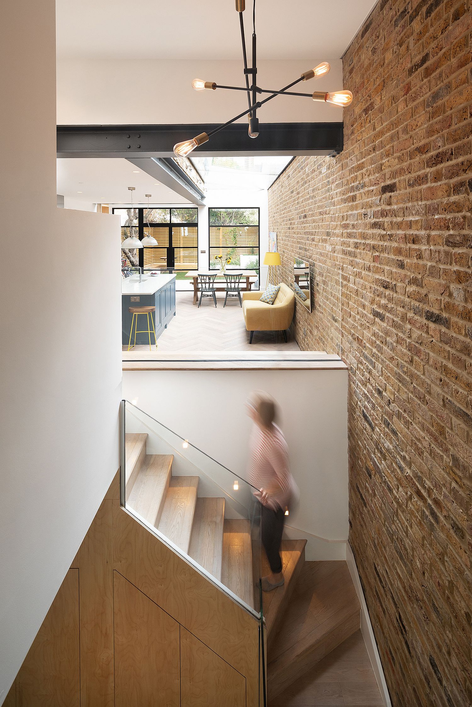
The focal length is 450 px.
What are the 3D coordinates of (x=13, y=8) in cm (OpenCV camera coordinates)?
(-71, -110, 143)

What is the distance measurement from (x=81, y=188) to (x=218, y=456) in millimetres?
7079

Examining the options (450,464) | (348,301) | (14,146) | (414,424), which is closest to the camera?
(14,146)

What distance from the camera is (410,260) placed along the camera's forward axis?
2158 millimetres

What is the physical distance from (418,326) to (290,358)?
1.94 meters

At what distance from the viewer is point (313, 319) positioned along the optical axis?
199 inches

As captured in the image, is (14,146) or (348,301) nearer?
(14,146)

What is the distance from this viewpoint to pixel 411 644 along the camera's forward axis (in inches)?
88.9

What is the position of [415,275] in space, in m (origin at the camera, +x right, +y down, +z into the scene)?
(0.84, -0.37, 2.11)

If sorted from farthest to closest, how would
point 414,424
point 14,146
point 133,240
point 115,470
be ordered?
point 133,240 → point 115,470 → point 414,424 → point 14,146

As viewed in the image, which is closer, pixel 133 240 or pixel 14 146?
pixel 14 146

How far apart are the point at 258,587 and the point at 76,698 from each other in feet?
5.90

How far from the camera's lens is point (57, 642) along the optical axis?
334 cm

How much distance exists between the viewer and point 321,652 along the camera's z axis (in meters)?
3.27

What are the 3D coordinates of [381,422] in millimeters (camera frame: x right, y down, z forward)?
(886, 424, 2748)

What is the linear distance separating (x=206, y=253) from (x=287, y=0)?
421 inches

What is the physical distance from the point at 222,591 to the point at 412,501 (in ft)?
5.07

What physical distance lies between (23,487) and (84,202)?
43.6 feet

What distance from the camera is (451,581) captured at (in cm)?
179

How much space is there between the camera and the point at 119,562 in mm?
3189

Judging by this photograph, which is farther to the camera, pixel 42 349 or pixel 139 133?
pixel 139 133

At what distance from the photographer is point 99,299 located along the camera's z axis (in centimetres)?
245

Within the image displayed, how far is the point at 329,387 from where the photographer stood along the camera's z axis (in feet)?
12.3
